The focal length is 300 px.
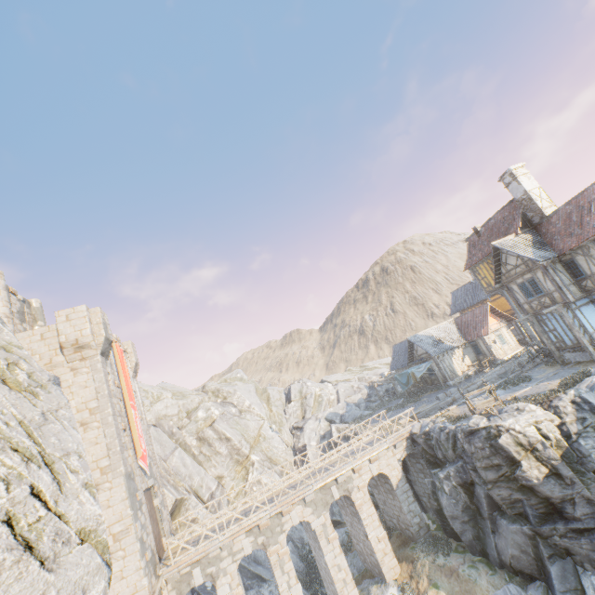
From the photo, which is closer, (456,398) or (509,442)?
(509,442)

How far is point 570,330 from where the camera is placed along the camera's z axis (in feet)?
67.4

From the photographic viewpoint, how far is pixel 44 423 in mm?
9820

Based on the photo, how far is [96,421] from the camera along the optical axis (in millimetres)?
15586

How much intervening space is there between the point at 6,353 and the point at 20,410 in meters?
2.50

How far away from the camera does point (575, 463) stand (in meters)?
13.3

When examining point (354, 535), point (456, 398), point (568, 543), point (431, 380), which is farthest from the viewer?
point (431, 380)

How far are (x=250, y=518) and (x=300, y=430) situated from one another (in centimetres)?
2062

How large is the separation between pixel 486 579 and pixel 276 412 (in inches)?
1133

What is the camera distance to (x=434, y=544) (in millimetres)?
18984

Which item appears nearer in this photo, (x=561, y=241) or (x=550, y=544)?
(x=550, y=544)

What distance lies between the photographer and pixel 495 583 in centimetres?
1501

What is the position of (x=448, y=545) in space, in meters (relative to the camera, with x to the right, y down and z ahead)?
(9.35, 15.34, 18.42)

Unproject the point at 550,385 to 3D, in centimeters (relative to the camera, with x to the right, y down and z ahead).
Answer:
(1573, 545, 1847)

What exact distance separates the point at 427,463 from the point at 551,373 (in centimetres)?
1078

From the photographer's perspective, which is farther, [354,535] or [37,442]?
[354,535]

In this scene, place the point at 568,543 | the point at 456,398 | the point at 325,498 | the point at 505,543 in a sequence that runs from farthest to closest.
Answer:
the point at 456,398, the point at 325,498, the point at 505,543, the point at 568,543

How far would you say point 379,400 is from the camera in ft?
133

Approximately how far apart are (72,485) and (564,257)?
28.5m

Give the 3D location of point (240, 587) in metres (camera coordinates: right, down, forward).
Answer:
(-3.13, 15.85, 16.28)

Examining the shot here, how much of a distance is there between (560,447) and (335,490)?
12475 mm

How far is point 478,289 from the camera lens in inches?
1527

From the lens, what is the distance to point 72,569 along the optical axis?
755cm
